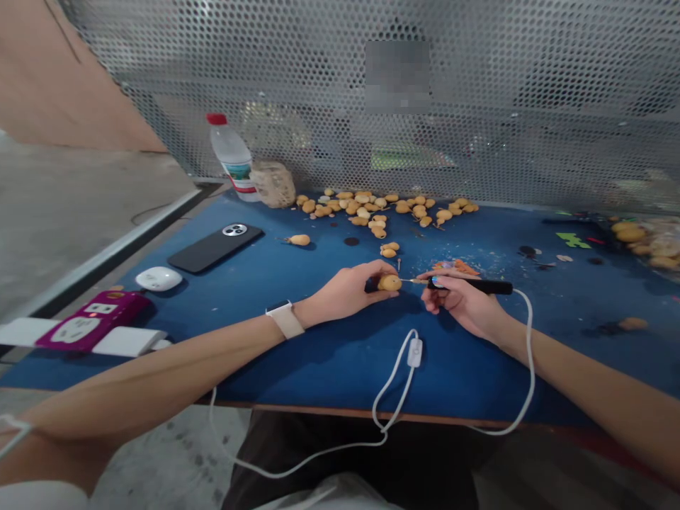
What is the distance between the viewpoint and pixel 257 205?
57.3 centimetres

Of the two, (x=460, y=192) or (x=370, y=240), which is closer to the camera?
(x=370, y=240)

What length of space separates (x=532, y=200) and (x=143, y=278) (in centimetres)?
86.6

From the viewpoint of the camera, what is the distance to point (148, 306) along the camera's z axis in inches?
13.91

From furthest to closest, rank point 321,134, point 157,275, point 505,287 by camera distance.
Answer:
point 321,134 > point 157,275 > point 505,287

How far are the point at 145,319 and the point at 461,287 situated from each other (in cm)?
43.2

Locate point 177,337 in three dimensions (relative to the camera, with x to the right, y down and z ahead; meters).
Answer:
(-0.217, 0.150, 0.325)

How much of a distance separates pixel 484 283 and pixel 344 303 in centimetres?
18.4

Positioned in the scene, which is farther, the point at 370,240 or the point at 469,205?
the point at 469,205

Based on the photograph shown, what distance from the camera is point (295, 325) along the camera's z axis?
0.274m

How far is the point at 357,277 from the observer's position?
0.306 metres

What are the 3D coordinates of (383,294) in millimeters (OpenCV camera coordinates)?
(66, 78, 318)

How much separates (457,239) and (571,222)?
35.8 cm

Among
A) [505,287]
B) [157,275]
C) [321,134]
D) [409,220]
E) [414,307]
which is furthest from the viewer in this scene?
[321,134]

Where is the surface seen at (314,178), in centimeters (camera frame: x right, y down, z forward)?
(-6.4, -27.2, 60.6)

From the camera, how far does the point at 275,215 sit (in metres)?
0.540

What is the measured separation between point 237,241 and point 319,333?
0.292 meters

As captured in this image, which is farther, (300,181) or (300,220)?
(300,181)

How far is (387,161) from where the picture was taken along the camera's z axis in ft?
1.826

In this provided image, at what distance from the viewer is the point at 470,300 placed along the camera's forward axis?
25.4cm

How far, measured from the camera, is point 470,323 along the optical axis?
11.05 inches

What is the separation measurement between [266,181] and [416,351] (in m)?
0.499

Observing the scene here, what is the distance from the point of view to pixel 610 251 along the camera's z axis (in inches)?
16.80
